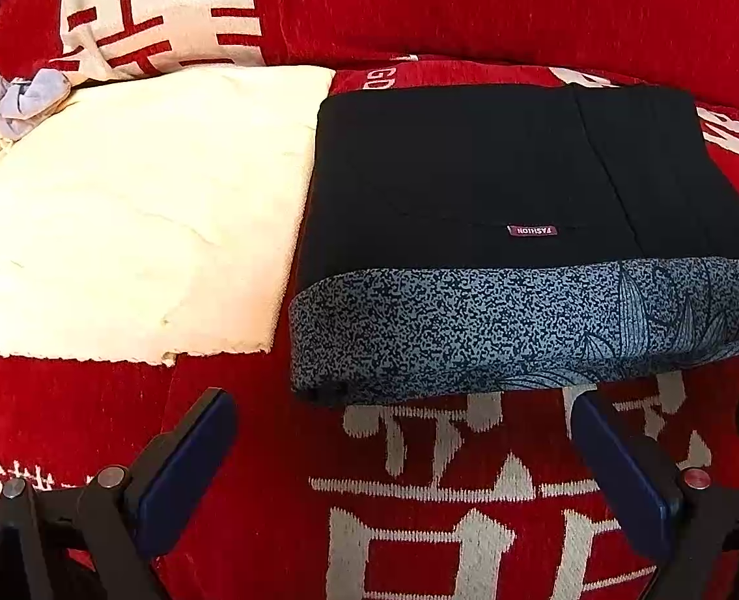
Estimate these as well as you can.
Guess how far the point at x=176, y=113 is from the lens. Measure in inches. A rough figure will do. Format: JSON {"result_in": 14}
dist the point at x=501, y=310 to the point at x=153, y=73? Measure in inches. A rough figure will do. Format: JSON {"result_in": 21}
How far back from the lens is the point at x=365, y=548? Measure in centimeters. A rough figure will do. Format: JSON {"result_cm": 16}
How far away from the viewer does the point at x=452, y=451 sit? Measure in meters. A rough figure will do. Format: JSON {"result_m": 0.17}
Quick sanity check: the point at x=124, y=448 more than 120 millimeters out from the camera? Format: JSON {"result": true}
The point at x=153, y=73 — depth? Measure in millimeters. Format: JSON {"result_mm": 416}
